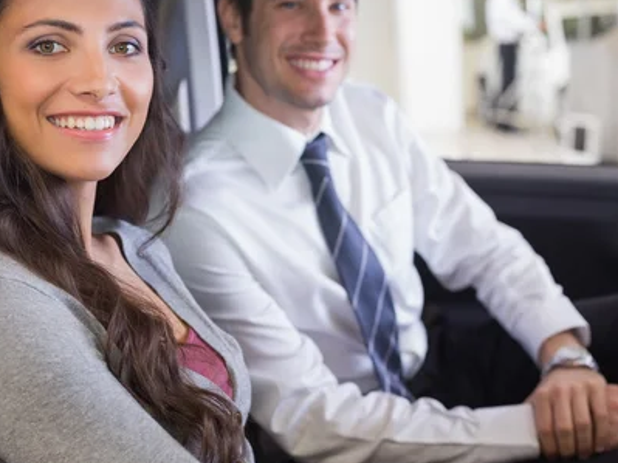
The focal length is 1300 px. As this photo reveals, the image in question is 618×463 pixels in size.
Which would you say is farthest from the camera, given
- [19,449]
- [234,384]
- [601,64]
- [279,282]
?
[601,64]

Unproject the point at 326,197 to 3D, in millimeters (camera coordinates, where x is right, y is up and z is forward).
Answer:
(27, 55, 2086)

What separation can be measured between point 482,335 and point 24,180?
1.18 metres

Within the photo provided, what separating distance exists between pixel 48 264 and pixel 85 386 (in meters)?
0.19

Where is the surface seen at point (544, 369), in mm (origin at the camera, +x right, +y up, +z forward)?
(383, -224, 2129)

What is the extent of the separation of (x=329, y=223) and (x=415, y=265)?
54cm

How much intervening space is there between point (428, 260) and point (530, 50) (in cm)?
998

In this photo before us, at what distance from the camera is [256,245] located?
79.8 inches

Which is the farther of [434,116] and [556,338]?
[434,116]

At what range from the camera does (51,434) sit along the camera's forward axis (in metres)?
1.25

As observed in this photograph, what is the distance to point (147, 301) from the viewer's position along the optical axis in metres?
1.54

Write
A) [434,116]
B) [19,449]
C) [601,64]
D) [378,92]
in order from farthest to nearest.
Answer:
[434,116]
[601,64]
[378,92]
[19,449]

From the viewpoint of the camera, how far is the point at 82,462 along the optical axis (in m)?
1.26

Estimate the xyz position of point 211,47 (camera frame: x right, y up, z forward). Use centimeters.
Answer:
(-19, 36, 256)

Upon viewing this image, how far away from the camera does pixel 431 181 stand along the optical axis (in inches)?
93.4

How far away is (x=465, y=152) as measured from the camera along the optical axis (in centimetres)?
1023

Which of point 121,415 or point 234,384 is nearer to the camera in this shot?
point 121,415

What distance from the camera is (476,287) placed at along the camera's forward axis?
240cm

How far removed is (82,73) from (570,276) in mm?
1377

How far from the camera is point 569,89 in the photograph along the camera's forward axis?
10585 millimetres

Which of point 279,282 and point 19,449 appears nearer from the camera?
point 19,449

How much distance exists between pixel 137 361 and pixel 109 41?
38 cm

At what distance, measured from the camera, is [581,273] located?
2571 millimetres
